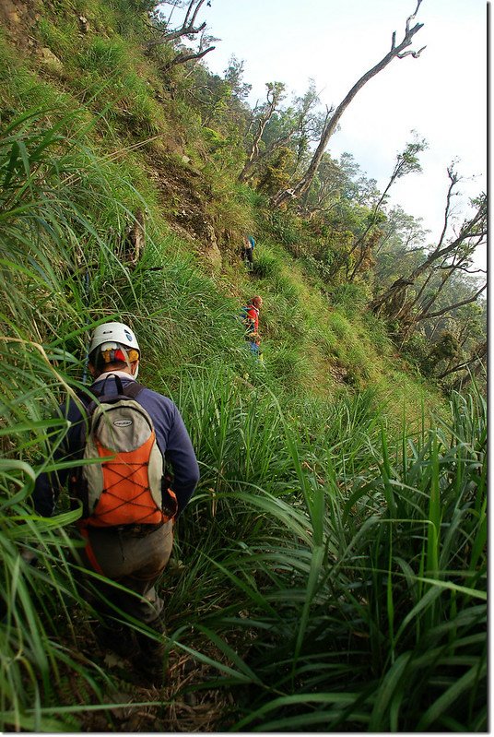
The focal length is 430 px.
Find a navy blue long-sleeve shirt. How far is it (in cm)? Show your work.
Pixel: (165, 442)
Endpoints: (38, 477), (187, 433)
Apparent span = sqrt((187 - 38)**2 + (477 - 433)**2) = 155 px
Actual span ~ 61.0 cm
Depth = focal length * actual span / apparent span = 430 * 61.0 / 155 = 169.2 cm
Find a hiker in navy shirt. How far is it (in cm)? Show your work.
Pixel: (127, 541)
Endpoints: (119, 323), (147, 674)
Apparent span = sqrt((147 - 119)**2 + (674 - 323)**2) = 352 px
Actual span ~ 123.9 cm
Depth = focal length * actual span / apparent span = 430 * 123.9 / 352 = 151.4 cm
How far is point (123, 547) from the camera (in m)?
1.400
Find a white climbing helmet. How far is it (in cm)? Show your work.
Pixel: (113, 336)
Endpoints: (92, 336), (135, 338)
Apparent span = sqrt((135 - 92)**2 + (338 - 336)**2) = 43 px
Actual span ~ 18.0 cm
Depth = focal length * actual span / apparent span = 430 * 18.0 / 43 = 180.0 cm
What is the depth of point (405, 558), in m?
1.281
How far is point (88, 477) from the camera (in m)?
1.312
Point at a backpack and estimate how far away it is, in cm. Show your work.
Pixel: (123, 467)
Endpoints: (115, 376), (128, 524)
Apparent span = sqrt((128 - 115)**2 + (524 - 376)**2) = 149 px
Actual span ~ 47.4 cm
Depth = focal length * actual span / apparent span = 430 * 47.4 / 149 = 136.8 cm
